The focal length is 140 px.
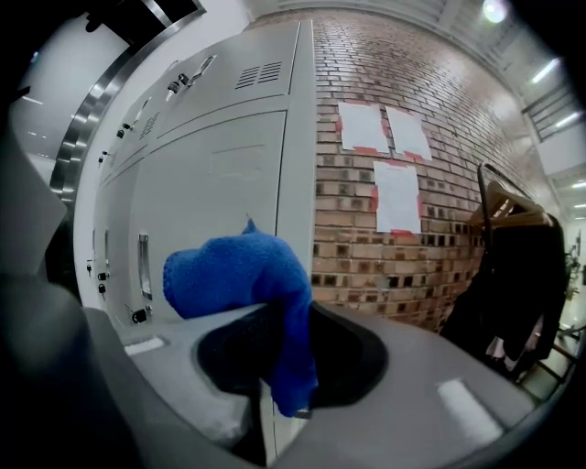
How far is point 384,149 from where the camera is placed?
0.50 m

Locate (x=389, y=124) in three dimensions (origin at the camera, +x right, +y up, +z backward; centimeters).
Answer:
(46.6, 53.4, -49.0)

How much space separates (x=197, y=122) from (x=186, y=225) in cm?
15.6

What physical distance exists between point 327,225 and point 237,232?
0.44m

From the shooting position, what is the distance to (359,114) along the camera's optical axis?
0.51 meters

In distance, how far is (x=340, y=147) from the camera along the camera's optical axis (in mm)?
525

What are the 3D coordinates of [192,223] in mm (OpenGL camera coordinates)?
(-118, 12, -140)

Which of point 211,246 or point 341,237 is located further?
point 341,237

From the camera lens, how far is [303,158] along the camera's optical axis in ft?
0.39

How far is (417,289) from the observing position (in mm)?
462

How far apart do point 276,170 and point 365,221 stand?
48.3 cm

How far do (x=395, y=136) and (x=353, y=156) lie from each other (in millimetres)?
263

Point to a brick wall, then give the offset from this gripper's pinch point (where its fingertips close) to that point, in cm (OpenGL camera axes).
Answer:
(403, 229), offset (45.3, 6.8, -37.4)

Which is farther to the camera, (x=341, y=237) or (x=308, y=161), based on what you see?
(x=341, y=237)

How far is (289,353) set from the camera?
9.4 centimetres

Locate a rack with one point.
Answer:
[513,274]

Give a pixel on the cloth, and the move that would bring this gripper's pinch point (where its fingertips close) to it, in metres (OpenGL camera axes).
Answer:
[241, 272], offset (-0.031, 0.025, 0.014)

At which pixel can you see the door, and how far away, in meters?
[215, 179], 0.135 meters

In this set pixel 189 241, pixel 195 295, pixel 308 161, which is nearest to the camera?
pixel 195 295

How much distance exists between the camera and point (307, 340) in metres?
0.10

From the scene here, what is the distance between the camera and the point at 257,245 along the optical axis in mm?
97
